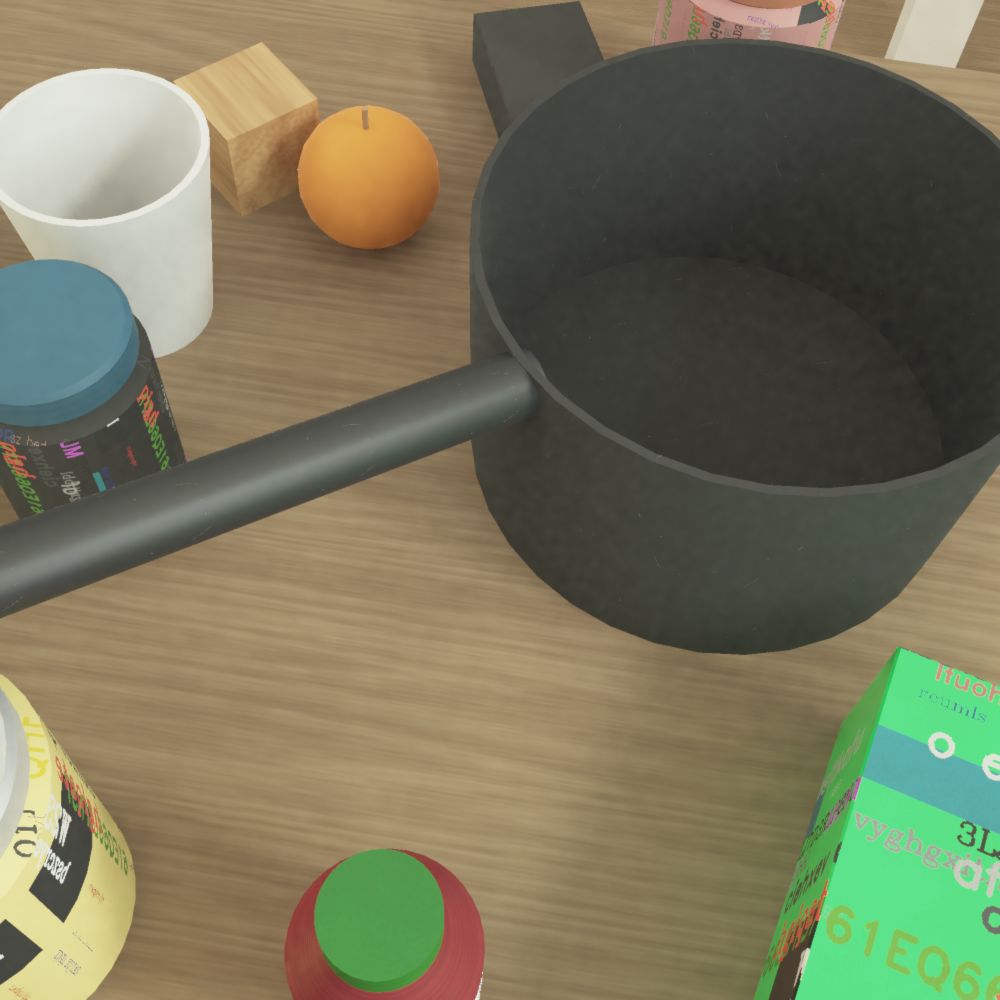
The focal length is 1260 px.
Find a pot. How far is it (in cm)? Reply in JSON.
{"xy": [691, 327], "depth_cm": 53.6}
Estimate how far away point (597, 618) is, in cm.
46.6
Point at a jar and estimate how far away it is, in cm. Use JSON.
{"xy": [76, 388], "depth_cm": 38.3}
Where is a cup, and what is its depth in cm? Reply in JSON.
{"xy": [111, 171], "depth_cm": 51.0}
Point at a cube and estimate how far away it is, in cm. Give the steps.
Location: (253, 125)
Edges: (227, 57), (287, 194)
Apparent size = √((287 − 227)² + (194 − 57)²) = 150 px
True size ≈ 6.3 cm
Depth = focal length × true size ÷ apparent size = 1260 × 6.3 ÷ 150 = 52.9 cm
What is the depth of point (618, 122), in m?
0.482
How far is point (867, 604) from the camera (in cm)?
45.1
